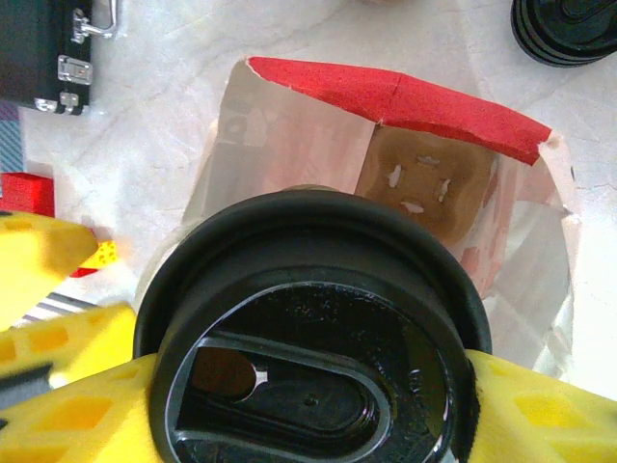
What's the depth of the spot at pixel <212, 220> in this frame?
86 mm.
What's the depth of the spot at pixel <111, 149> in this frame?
488 mm.
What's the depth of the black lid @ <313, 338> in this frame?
79 mm.
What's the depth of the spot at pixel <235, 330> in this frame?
78 mm.
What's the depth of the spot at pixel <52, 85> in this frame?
428 mm.
